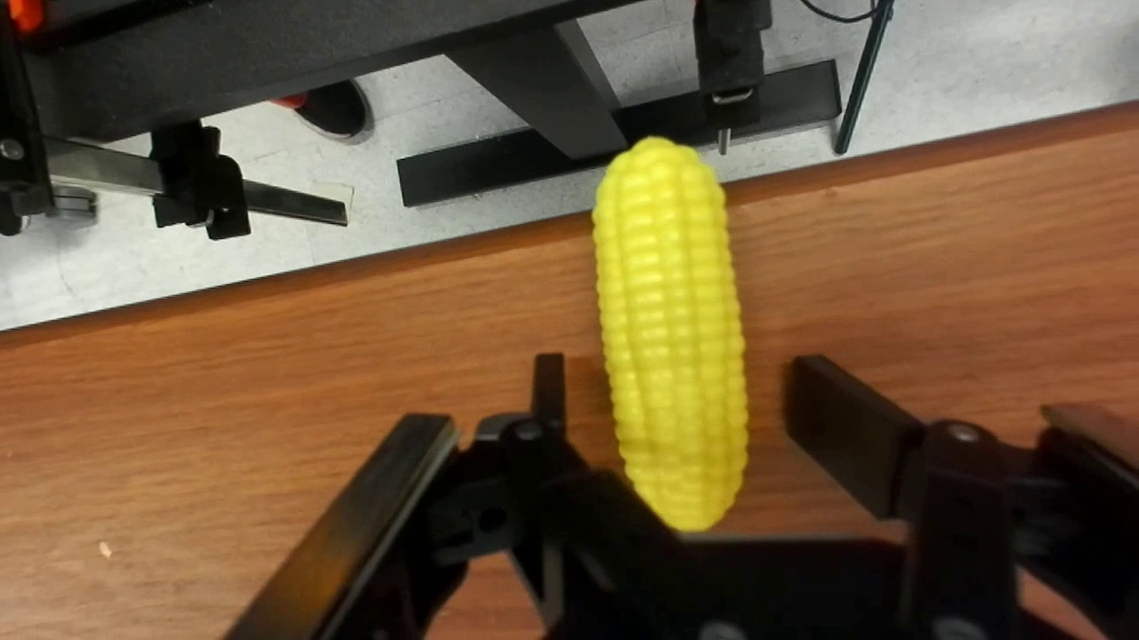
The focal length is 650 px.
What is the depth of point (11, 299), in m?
1.126
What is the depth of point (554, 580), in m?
0.103
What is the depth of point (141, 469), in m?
0.212
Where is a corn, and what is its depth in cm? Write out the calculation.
Position in the image: (666, 278)
Endpoints: (603, 342), (740, 326)
Span in pixels = √((740 − 603)² + (342 − 326)²) = 138 px
Physical span ≈ 3.2 cm
Depth = focal length × physical span / span in pixels = 650 × 3.2 / 138 = 15.1 cm
